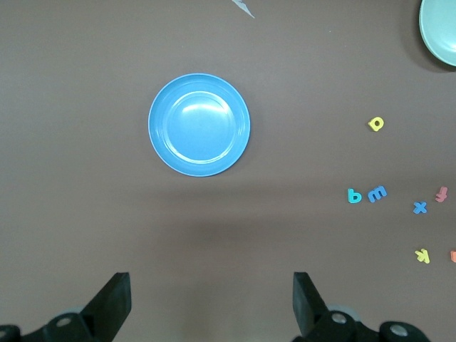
How far should the end effector advance along its axis to be level with the blue plate located at (200,125) in mm?
approximately 400 millimeters
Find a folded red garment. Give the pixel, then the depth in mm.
I can't answer that: there isn't a folded red garment in the photo.
